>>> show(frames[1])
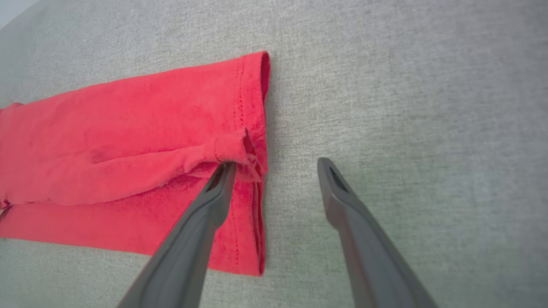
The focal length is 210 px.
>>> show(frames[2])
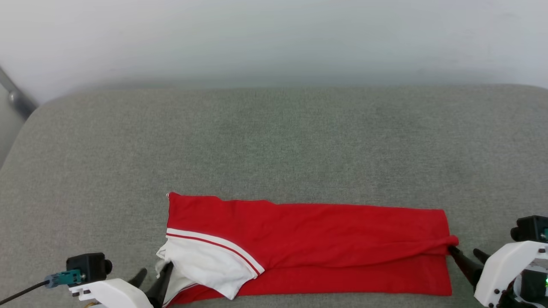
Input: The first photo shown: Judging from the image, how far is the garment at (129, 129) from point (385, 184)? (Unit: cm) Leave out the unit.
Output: 17.3
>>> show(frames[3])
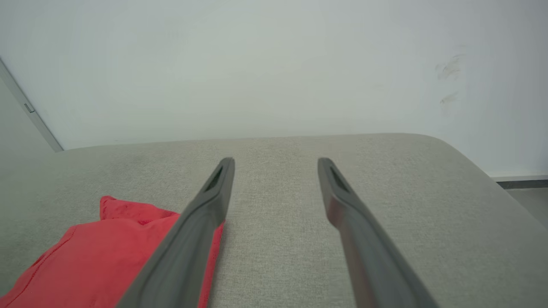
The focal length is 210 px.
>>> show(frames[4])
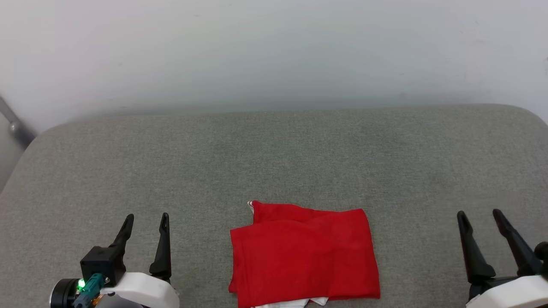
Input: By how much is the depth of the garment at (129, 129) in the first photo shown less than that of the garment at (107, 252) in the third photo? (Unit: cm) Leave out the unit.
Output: 8.6
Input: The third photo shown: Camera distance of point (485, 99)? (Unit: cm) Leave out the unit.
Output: 58.5
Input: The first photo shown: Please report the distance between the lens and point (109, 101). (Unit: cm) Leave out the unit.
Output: 16.3
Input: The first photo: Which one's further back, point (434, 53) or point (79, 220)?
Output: point (79, 220)
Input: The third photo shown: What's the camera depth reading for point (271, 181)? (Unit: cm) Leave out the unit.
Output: 36.3
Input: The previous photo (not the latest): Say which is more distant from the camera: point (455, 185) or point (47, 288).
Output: point (455, 185)
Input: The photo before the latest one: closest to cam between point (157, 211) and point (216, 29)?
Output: point (157, 211)
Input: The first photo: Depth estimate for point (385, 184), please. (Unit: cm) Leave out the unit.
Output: 11.0
